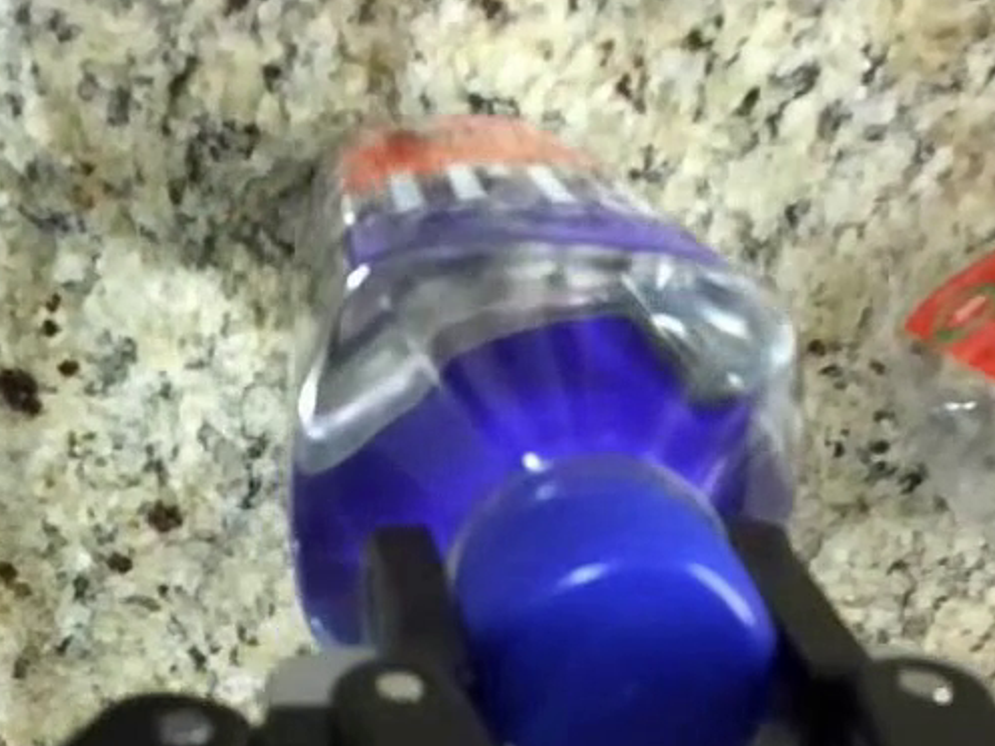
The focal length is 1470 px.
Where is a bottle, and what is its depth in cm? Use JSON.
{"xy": [546, 410], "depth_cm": 16.5}
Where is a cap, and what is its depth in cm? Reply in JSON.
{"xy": [618, 626], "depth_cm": 13.5}
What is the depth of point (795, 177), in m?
0.30
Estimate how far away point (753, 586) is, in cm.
15.0
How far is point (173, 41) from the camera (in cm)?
29.0
